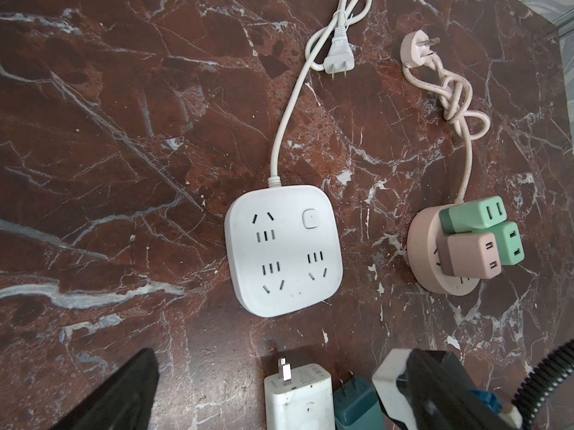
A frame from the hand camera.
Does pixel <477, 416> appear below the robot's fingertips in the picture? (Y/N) Y
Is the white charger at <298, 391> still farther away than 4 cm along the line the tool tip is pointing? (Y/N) Y
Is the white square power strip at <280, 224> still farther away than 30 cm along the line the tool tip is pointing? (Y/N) N
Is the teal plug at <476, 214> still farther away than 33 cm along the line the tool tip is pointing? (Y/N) N
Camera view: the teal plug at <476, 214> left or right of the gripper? right
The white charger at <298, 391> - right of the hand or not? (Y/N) Y
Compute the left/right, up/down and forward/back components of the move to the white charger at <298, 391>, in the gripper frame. 1.2 cm to the right; 11.5 cm down; 6.1 cm forward
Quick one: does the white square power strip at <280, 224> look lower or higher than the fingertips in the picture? higher
